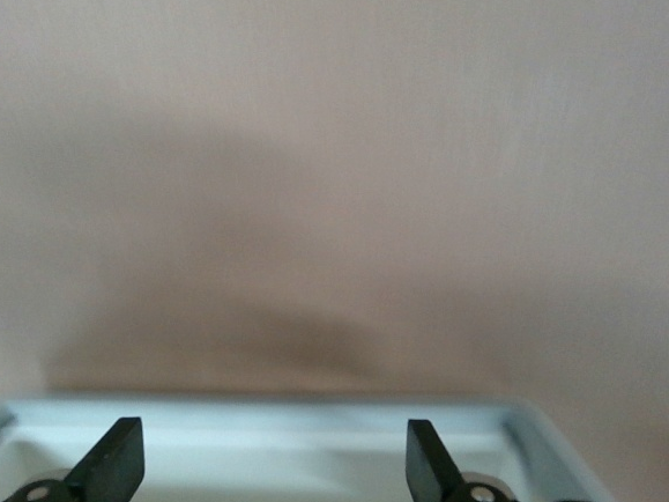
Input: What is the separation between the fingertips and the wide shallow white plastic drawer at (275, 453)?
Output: Looks like 0.060 m.
